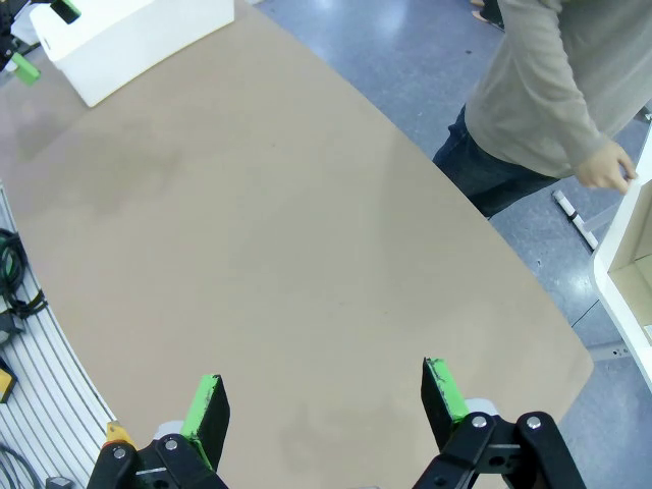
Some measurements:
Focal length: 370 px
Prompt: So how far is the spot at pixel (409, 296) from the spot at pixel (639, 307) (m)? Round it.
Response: Around 0.51 meters.

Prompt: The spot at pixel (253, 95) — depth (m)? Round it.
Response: 0.57 meters.

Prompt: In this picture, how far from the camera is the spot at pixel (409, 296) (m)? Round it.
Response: 0.49 meters or so.

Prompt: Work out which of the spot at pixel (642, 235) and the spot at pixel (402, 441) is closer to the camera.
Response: The spot at pixel (402, 441), it seems.

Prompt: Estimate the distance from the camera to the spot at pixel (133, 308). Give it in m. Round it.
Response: 0.45 meters.

